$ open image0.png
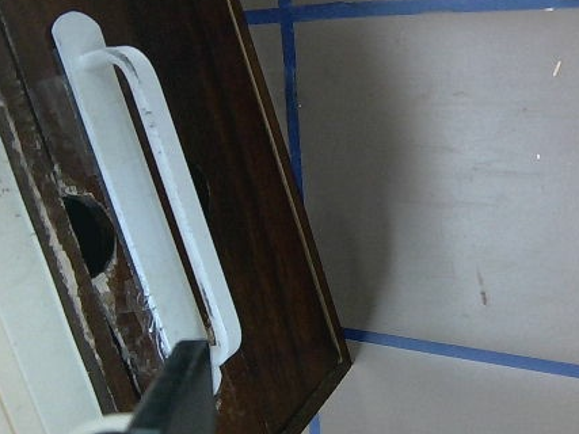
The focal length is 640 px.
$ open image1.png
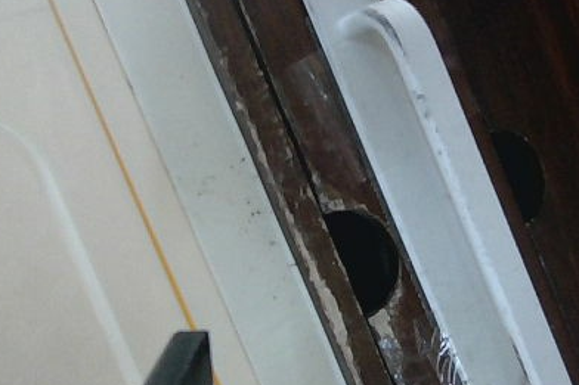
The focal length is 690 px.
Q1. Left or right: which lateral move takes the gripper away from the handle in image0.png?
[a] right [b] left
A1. [a] right

